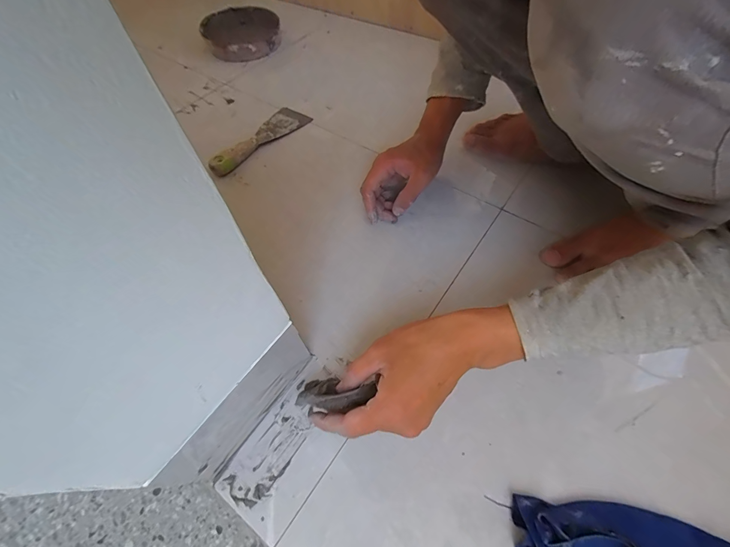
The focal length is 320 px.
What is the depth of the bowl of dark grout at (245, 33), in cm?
72.6
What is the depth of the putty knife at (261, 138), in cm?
55.2
